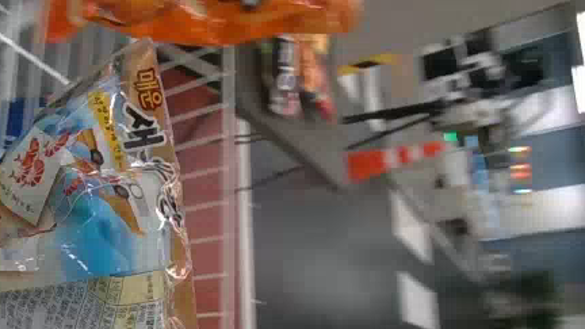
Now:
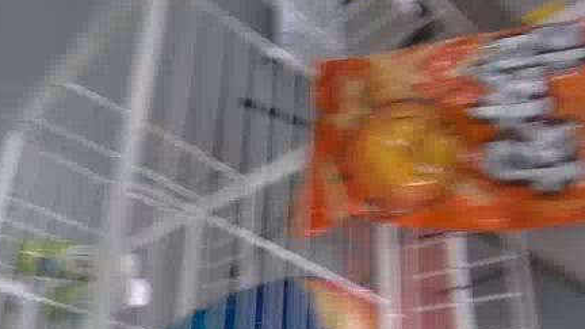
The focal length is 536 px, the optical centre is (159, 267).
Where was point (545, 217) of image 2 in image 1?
[246, 29]
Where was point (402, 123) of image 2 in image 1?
out of view
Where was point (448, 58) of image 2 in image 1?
out of view
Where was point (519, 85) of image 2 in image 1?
out of view
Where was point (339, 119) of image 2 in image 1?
out of view
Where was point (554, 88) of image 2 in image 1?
out of view
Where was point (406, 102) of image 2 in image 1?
out of view
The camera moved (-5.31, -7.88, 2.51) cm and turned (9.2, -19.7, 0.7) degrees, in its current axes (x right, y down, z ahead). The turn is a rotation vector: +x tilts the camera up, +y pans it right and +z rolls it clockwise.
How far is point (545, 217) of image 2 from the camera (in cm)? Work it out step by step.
Same point in image 1: (246, 29)
Lens distortion: small
With the camera's turn undone = (246, 29) rotated by (-9.2, 19.7, -0.7) degrees = (440, 103)
Shift in y = 103 − 217 = -114 px
Pixels from centre = 103 − 267 = -164 px
Depth = (focal length × move down − pixels from centre × move ahead) / shift = (536 × (-7.88) − (-164) × 2.51) / (-114) = (-4223.68 − (-411.64)) / (-114) = -3812.04 / (-114) = 33.4 cm
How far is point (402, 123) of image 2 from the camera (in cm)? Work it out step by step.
Same point in image 1: out of view, so can't triangulate
Estimated depth ≈ 36.7 cm
